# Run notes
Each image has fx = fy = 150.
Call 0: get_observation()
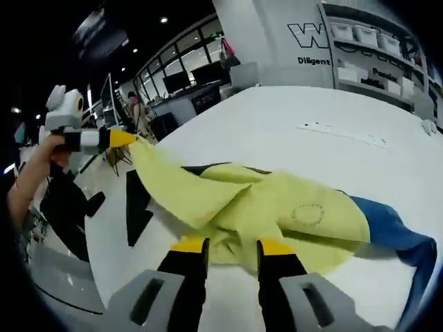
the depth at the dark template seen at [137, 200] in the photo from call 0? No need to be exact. The dark template seen at [137, 200] in the photo from call 0 sits about 0.3m away.
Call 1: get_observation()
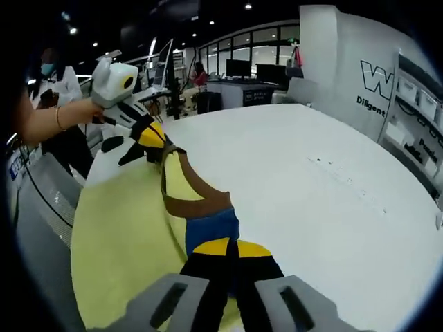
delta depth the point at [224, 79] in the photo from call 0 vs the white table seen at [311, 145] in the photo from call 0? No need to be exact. 1.8m, approximately.
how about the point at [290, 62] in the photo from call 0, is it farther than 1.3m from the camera yes
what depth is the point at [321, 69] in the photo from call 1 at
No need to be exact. About 1.5m from the camera.
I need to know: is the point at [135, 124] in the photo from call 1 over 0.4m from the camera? no
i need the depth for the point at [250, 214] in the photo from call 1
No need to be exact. Depth: 0.2m.
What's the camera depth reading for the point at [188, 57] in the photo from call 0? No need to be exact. It's roughly 3.0m from the lens.
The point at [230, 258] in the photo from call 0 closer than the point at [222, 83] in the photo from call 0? yes
